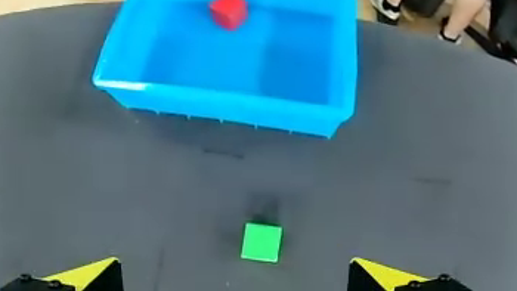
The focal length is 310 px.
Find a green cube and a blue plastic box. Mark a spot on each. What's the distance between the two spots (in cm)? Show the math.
Green cube: pixel (260, 238), depth: about 24.7 cm
Blue plastic box: pixel (281, 71), depth: about 31.2 cm
Difference in the image plane: about 15.5 cm
Depth difference = 31.2 - 24.7 = 6.5 cm
Distance = sqrt(difference in the image plane^2 + depth difference^2) = sqrt(15.5^2 + 6.5^2) = 16.8 cm
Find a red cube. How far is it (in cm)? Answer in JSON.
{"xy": [228, 9], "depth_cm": 30.2}
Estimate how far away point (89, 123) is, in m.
0.314
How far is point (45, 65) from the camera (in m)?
0.341
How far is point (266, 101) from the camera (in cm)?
23.1
